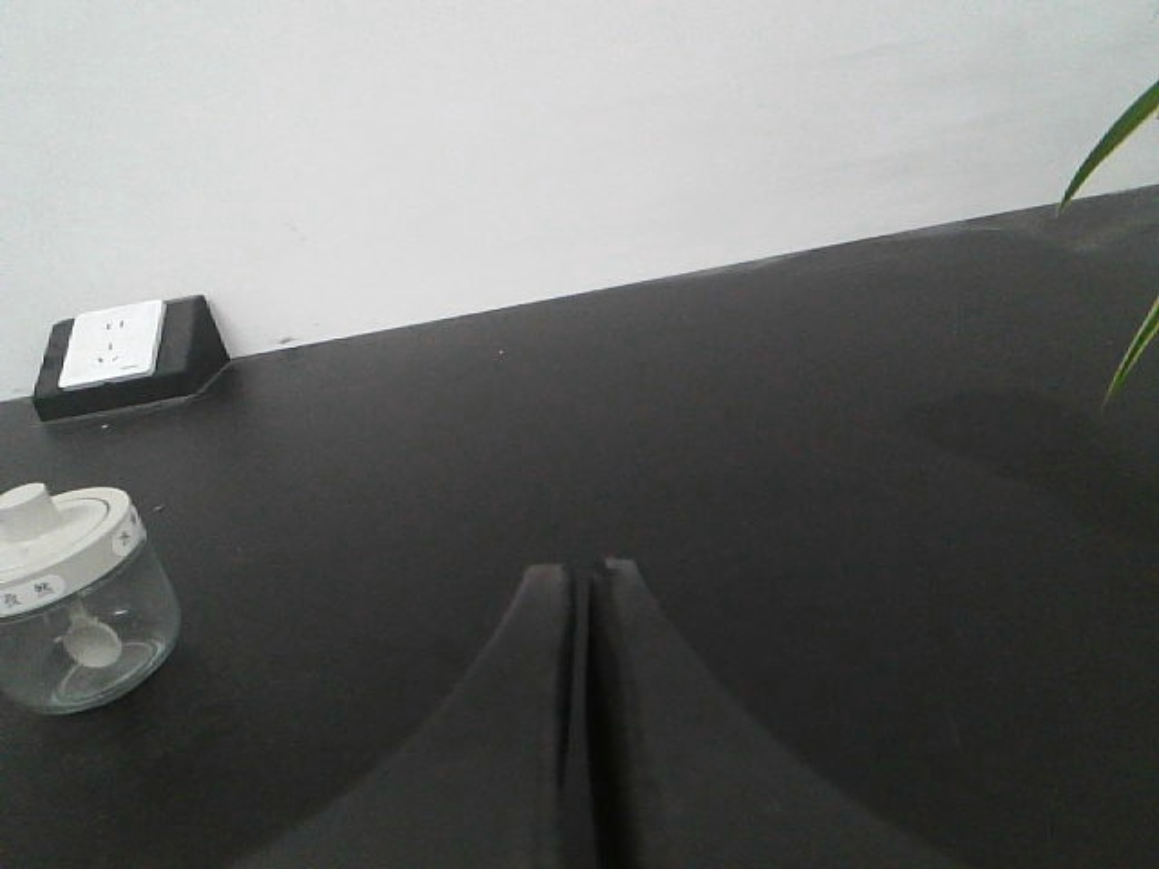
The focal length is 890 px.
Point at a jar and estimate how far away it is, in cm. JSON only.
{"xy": [75, 603], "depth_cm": 38.3}
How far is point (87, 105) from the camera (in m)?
0.782
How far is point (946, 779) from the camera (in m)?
0.290
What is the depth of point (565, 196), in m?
0.825
